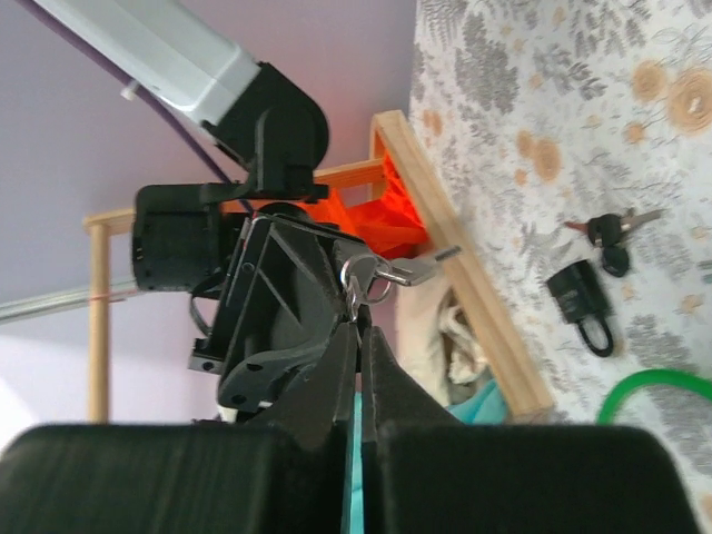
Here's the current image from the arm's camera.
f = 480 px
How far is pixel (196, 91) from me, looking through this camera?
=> 29.2cm
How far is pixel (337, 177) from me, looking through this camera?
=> 91.0cm
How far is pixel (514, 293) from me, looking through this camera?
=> 59.6cm
